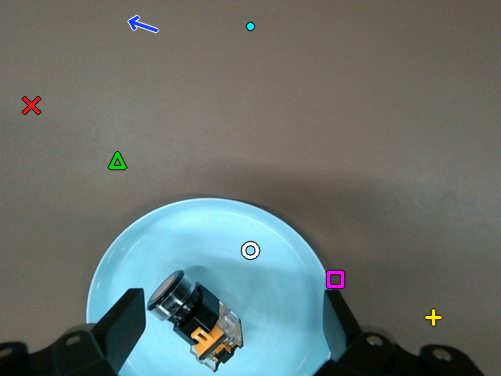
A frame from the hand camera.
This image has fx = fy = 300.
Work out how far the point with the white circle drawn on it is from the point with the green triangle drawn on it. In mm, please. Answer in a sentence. They're about 126 millimeters apart.
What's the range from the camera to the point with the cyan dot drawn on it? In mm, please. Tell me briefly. Roughly 229 millimeters from the viewpoint.
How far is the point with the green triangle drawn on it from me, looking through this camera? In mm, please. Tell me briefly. Maybe 238 millimeters.
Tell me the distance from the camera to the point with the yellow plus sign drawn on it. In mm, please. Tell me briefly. 240 millimeters from the camera.
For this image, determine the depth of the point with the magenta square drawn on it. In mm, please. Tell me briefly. Maybe 240 millimeters.
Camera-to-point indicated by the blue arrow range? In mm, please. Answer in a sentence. It's 231 millimeters away.
